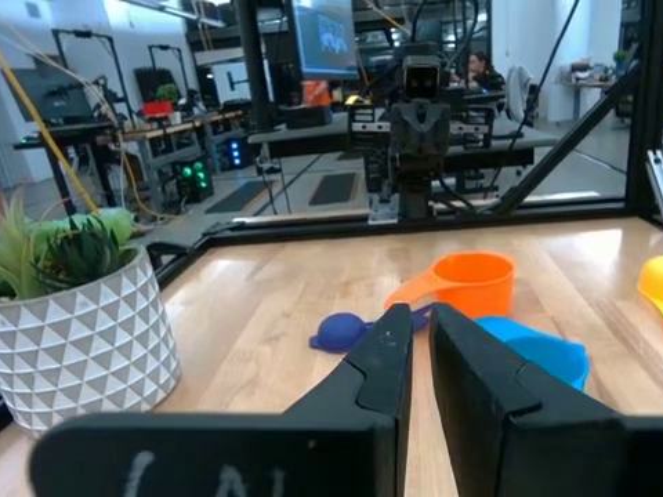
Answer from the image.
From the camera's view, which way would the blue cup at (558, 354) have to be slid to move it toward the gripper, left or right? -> Left
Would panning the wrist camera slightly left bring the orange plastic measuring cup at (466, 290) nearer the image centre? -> No
